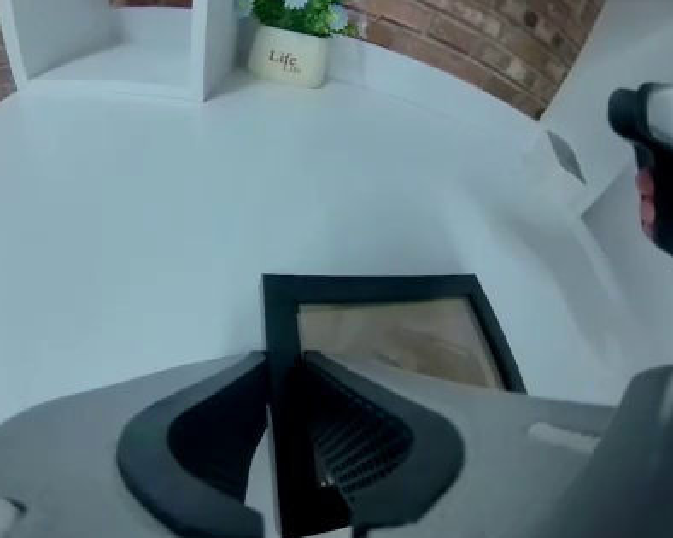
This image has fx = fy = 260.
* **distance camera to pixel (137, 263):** 126 millimeters
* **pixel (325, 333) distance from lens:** 136 millimeters
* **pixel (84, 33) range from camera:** 180 millimeters
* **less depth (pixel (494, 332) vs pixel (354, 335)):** pixel (354, 335)
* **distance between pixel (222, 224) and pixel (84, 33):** 461 millimeters
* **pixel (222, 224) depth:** 161 millimeters
